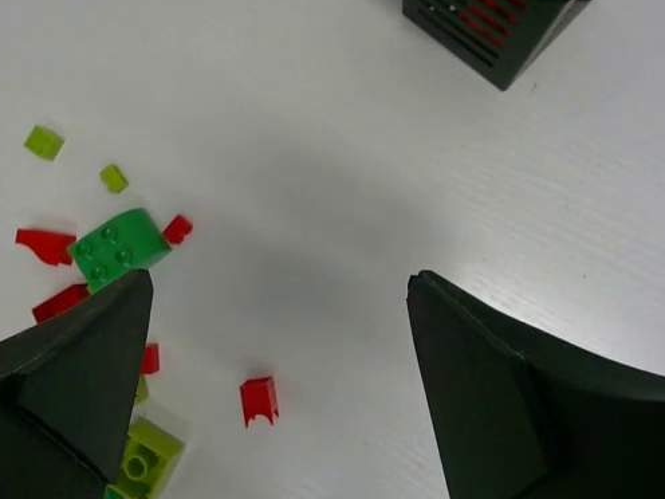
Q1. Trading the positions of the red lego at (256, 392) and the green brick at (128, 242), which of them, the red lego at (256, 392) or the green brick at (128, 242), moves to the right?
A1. The green brick.

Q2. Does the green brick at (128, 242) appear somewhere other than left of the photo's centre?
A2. No.

